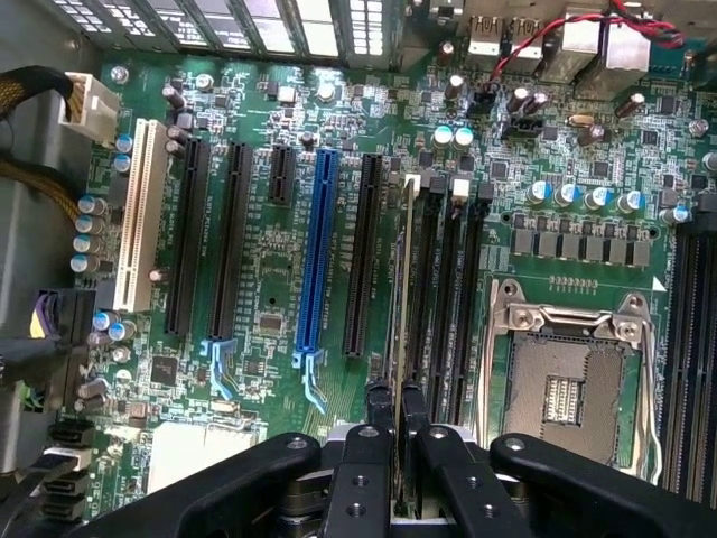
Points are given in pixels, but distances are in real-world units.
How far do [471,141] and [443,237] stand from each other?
44mm

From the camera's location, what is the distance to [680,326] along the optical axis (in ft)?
0.624

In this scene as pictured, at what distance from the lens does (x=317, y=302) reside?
7.69 inches

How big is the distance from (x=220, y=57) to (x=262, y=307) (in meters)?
0.121

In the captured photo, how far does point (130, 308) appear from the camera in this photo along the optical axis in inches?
7.52

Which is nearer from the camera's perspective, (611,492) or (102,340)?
(611,492)

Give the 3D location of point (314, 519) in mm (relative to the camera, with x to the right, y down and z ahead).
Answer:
(-10, 55, 99)

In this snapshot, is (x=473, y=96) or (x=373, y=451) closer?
(x=373, y=451)

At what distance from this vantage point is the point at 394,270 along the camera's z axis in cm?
20.1

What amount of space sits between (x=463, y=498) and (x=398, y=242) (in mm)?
133

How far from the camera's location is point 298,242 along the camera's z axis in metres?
0.205

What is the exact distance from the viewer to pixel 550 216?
20.0 cm

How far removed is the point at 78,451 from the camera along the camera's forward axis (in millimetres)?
201

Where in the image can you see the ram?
(406, 269)

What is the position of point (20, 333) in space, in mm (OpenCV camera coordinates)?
(-145, 26, 188)

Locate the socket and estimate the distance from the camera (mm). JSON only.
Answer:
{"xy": [560, 380], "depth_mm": 196}

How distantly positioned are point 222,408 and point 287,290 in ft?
0.202

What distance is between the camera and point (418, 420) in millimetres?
125
